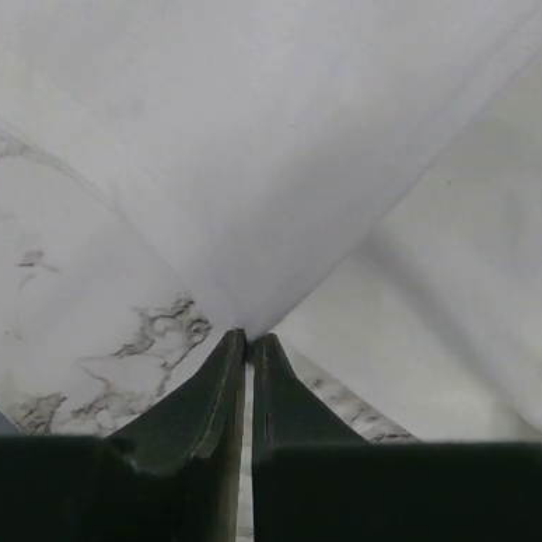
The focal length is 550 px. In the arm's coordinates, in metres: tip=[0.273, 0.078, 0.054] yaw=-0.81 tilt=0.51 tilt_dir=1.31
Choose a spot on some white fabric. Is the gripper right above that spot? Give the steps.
White fabric: pixel (251, 88)
Going straight down, the gripper lands at: (276, 302)
Gap right in the picture ~ -0.009 m
Gap up in the picture ~ 0.062 m
Picture right, in the arm's axes = (cos(yaw), sin(yaw)) = (cos(-0.81), sin(-0.81)) = (0.689, -0.724)
Picture up, in the arm's axes = (-sin(yaw), cos(yaw)) = (0.724, 0.689)
Move = gap right * picture right + gap up * picture up = -0.009 * (0.689, -0.724) + 0.062 * (0.724, 0.689) = (0.039, 0.049) m
Goal = tip + move = (0.273, 0.078) + (0.039, 0.049) = (0.312, 0.127) m
Distance to move = sqrt(0.039**2 + 0.049**2) = 0.063 m
Lined up (within 0.02 m)? 0.063 >= 0.02, so no
